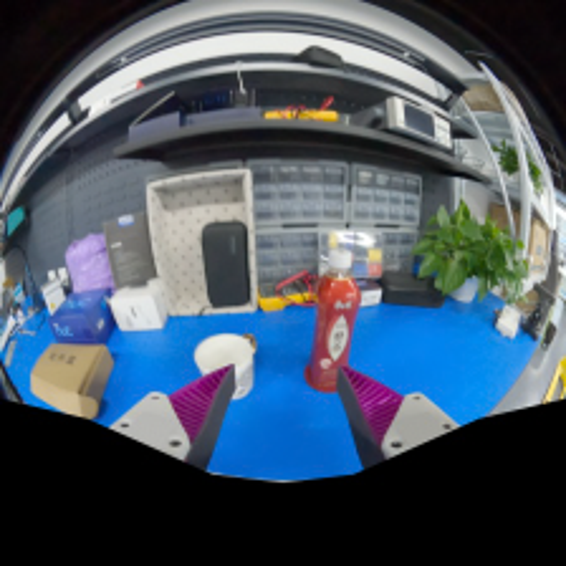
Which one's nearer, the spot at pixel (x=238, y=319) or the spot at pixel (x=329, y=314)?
the spot at pixel (x=329, y=314)
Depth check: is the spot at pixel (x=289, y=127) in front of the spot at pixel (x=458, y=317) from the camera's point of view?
yes
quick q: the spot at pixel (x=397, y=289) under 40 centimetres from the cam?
no
